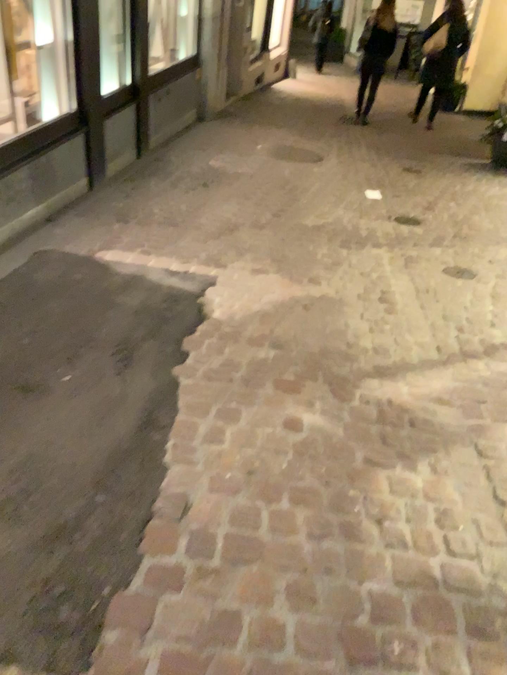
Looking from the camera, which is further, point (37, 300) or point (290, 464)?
point (37, 300)

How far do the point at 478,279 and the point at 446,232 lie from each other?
2.92 ft

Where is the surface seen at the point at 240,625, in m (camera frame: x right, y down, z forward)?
(-0.03, 0.67, 1.28)

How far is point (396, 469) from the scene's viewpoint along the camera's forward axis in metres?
1.83

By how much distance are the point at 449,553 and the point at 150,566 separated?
80 cm

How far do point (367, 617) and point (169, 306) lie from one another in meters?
1.66

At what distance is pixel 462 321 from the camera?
9.48ft

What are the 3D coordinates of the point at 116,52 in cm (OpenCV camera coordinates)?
(-106, -215, 438)

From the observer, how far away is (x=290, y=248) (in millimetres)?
3555

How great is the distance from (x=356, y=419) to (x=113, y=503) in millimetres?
911

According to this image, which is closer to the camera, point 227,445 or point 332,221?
point 227,445

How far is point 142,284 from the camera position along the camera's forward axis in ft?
9.16

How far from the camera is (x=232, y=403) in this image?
2.03m

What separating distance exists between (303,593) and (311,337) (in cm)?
133

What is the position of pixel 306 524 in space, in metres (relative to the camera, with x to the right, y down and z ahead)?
(0.15, 0.54, 1.57)

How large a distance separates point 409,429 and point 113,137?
11.5ft

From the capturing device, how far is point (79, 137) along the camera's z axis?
362cm

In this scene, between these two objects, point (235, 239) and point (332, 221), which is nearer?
point (235, 239)

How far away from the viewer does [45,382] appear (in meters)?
2.00

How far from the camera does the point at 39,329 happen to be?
2303 millimetres

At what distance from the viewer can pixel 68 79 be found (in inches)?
163

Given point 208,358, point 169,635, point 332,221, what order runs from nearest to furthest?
point 169,635 < point 208,358 < point 332,221

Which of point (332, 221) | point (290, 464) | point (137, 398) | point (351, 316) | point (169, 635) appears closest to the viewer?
point (169, 635)
